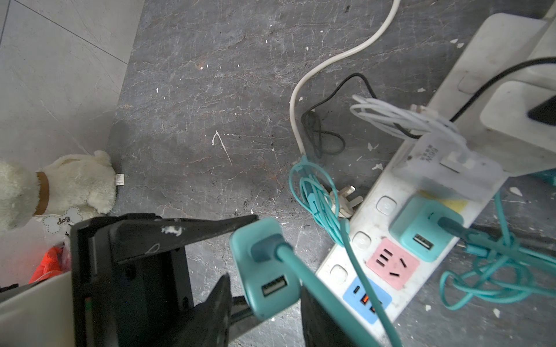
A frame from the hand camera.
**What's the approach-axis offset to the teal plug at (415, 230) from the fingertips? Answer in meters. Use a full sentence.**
Moving straight along its axis, the tool tip reaches the level of the teal plug at (415, 230) after 0.050 m.

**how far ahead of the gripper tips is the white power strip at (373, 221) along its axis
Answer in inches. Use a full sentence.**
The forward distance from the fingertips along the approach axis to the white power strip at (373, 221) is 3.7 in.

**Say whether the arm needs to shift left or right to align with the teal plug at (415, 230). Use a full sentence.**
To bring the tool in line with the teal plug at (415, 230), nudge it right.

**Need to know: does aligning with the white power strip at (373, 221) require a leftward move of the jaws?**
no

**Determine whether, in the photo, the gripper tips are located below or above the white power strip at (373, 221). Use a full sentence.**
In the photo, the gripper tips are below the white power strip at (373, 221).

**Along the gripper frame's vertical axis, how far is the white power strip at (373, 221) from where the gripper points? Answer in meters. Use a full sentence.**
The TCP, moving up or down in the gripper's frame to center on the white power strip at (373, 221), needs to go 0.040 m down.

